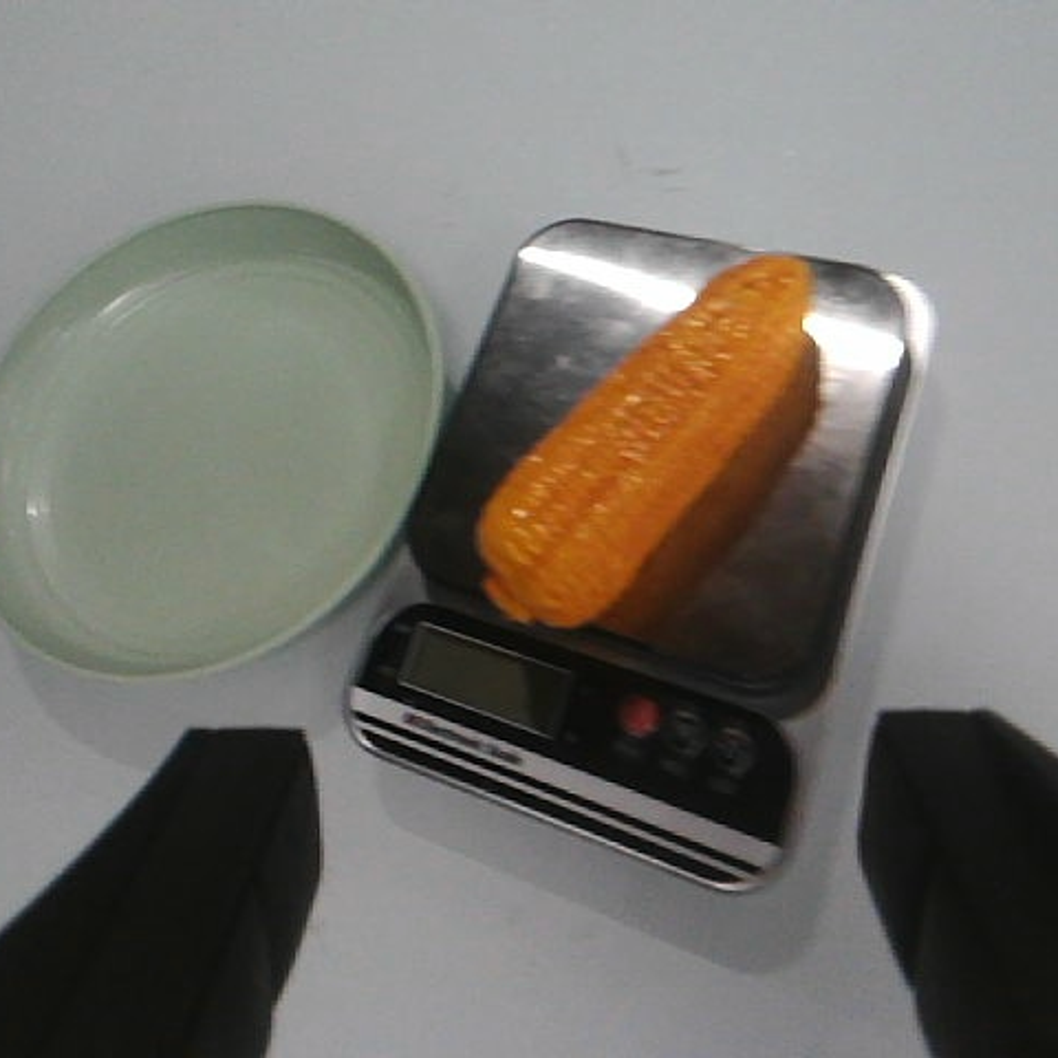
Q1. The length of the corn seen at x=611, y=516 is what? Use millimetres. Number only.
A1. 118

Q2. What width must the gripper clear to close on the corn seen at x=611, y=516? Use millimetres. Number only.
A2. 61

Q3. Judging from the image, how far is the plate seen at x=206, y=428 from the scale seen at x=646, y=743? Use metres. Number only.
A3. 0.220

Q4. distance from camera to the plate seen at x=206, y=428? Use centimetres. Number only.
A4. 42.6

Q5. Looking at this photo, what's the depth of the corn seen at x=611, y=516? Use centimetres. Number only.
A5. 29.5

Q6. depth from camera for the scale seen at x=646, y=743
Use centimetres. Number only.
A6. 31.9

